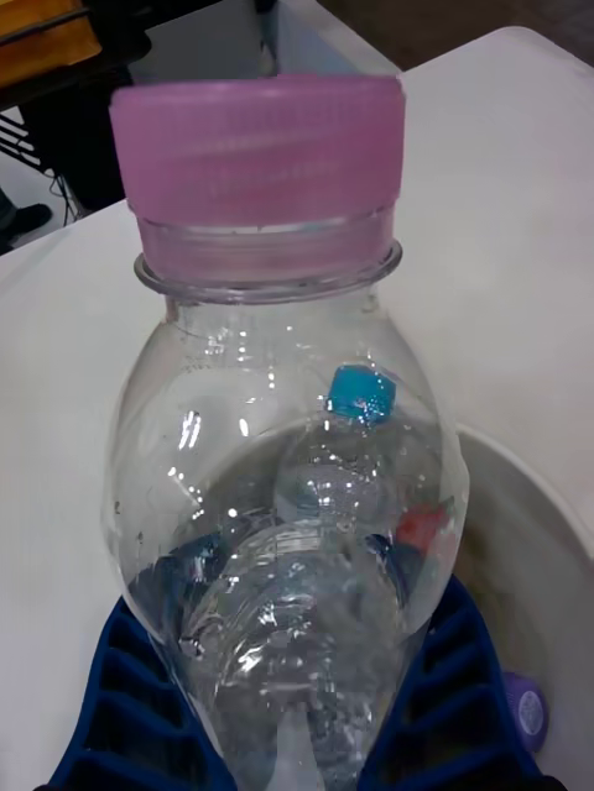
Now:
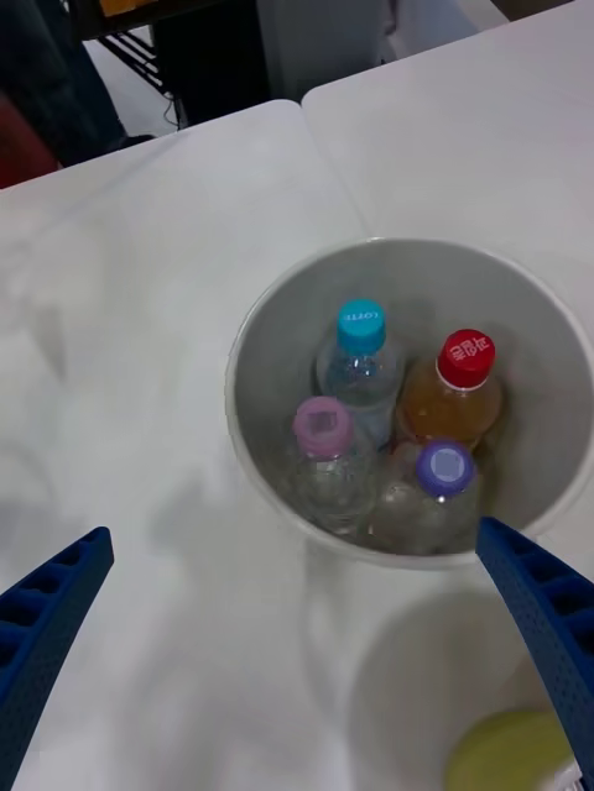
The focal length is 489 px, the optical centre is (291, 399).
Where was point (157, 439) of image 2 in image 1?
[79, 623]
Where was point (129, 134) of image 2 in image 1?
[18, 205]
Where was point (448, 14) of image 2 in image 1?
[326, 57]
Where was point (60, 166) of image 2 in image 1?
out of view
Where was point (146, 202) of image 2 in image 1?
[30, 321]
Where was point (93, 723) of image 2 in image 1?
out of view
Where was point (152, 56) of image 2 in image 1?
[25, 133]
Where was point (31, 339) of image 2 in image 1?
out of view
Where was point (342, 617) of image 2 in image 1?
out of view
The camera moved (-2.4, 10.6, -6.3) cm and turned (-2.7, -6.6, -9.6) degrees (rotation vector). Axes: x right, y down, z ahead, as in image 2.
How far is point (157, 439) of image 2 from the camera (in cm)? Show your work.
In image 1: (79, 623)
Lens distortion: small
Corrected for the turn = (79, 623) rotated by (2.7, 6.6, 9.6) degrees = (116, 555)
Parallax in y = 555 − 439 = 116 px
Pixels from centre = 555 − 399 = 156 px
Depth = (focal length × move down − pixels from centre × move ahead) / parallax = (489 × 10.6 − 156 × (-6.3)) / 116 = (5183.4 − (-982.8)) / 116 = 6166.2 / 116 = 53.2 cm
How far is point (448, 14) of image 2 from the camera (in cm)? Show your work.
In image 1: (326, 57)
Lens distortion: too large to triangulate
Estimated depth ≈ 183.2 cm
